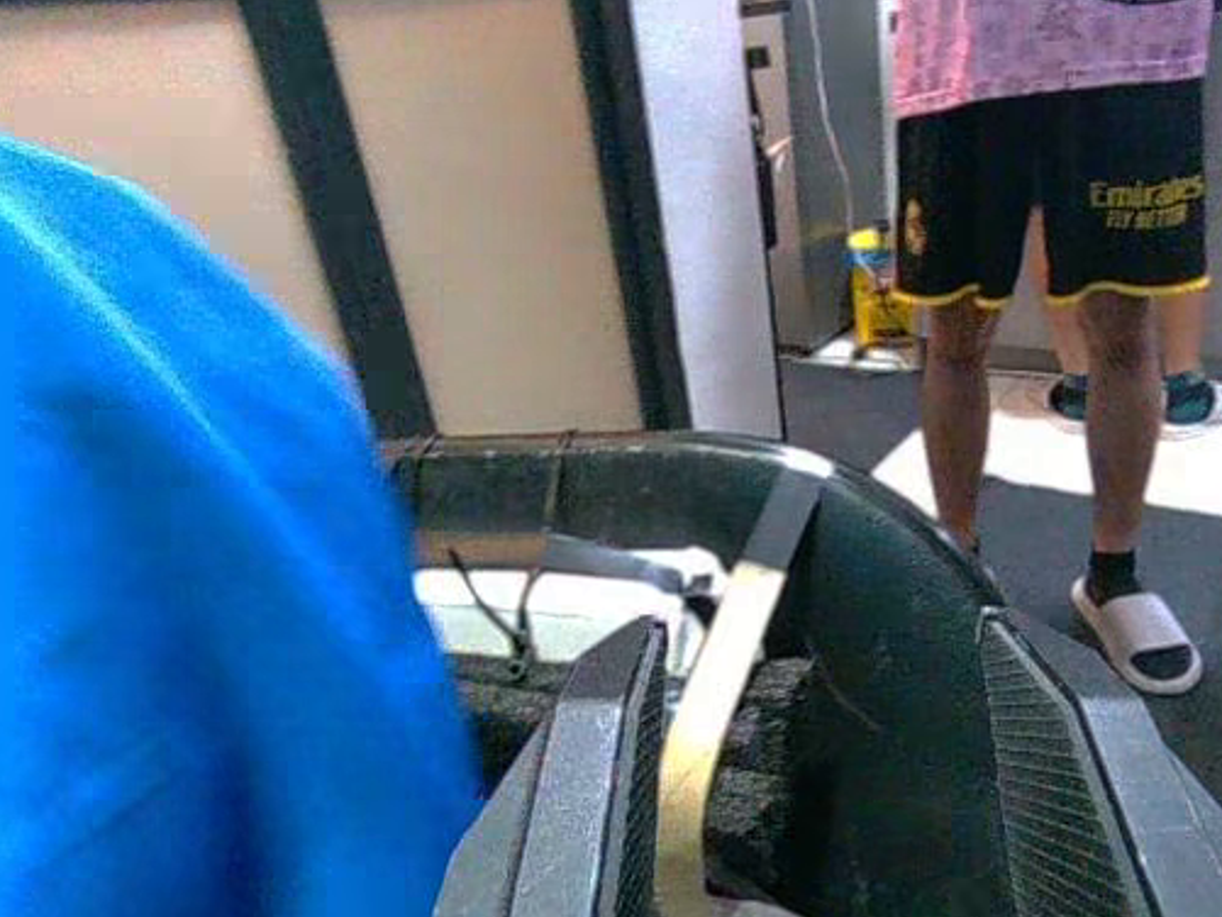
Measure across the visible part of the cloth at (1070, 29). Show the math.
Physical size ≈ 30.2 cm
Edges: (898, 29), (1208, 29)
Size in the image = 1208 - 898 = 310 px
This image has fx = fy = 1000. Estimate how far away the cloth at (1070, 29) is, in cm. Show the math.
Distance = focal length * physical size / size in the image = 1000 * 30.2 / 310 = 97.4 cm
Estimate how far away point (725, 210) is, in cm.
111.4
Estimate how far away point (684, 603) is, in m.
0.328
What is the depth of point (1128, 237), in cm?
104.7
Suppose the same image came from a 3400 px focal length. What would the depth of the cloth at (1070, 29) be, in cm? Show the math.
Distance = focal length * physical size / size in the image = 3400 * 30.2 / 310 = 331.2 cm
